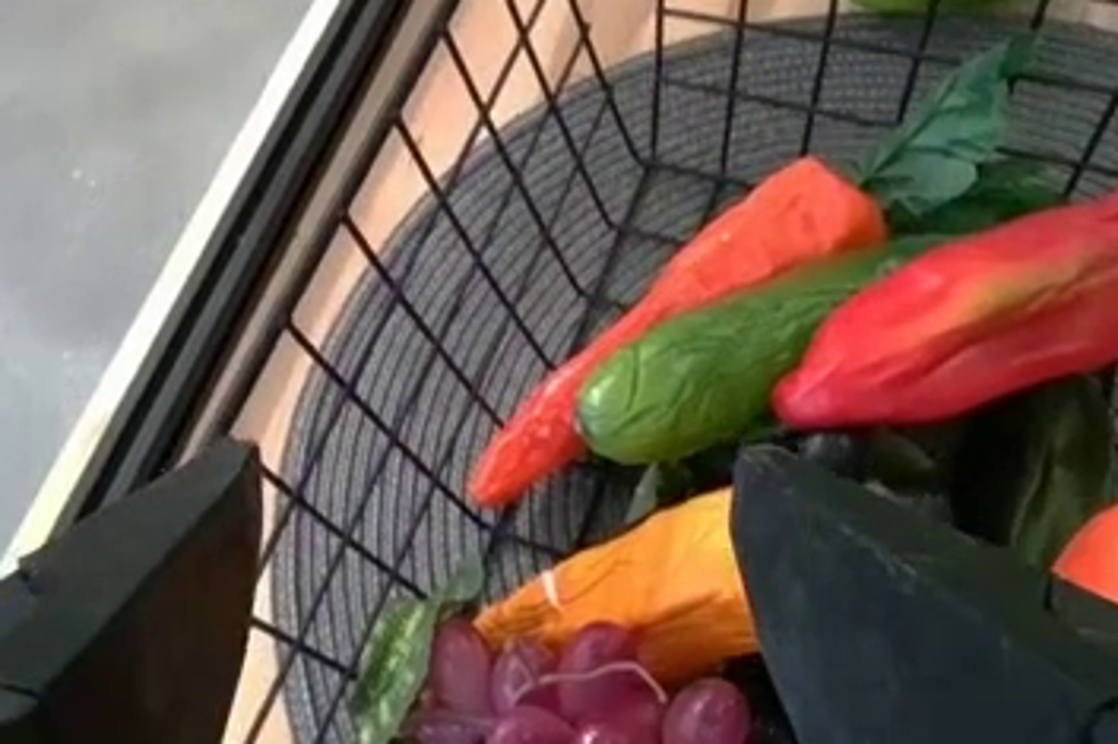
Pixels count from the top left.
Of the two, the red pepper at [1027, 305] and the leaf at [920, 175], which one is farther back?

leaf

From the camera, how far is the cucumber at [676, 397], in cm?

25.6

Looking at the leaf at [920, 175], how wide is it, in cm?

2.4

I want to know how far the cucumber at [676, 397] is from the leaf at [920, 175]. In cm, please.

10.9

